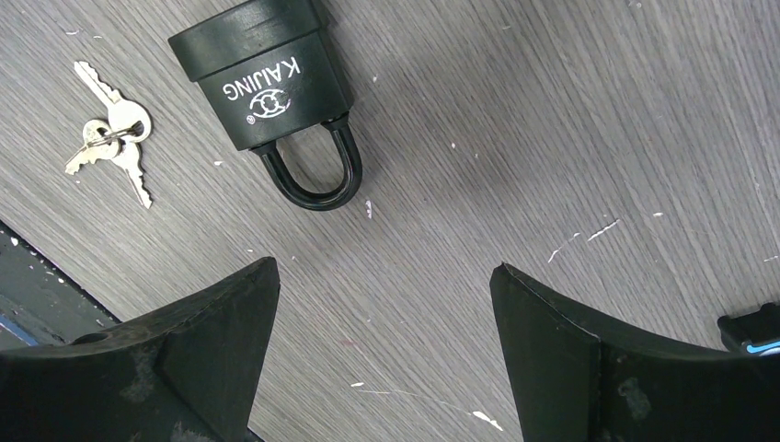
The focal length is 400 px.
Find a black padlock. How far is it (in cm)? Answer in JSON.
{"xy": [256, 54], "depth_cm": 14.1}
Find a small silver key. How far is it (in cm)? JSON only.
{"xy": [96, 129], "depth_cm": 18.6}
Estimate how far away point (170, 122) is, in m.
0.185
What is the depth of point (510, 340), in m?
0.123
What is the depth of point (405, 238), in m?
0.204
